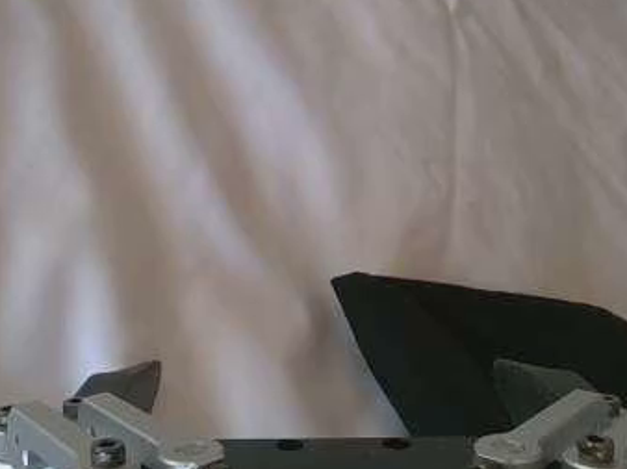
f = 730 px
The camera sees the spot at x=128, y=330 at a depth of 0.224 metres.
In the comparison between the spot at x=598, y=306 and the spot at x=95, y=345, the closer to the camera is the spot at x=95, y=345.
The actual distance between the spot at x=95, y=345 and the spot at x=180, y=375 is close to 0.028 metres.
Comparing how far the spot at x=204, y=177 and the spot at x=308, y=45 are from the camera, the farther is the spot at x=308, y=45.
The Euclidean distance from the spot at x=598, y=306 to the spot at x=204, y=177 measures 0.201 metres.
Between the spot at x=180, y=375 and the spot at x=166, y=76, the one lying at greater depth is the spot at x=166, y=76.
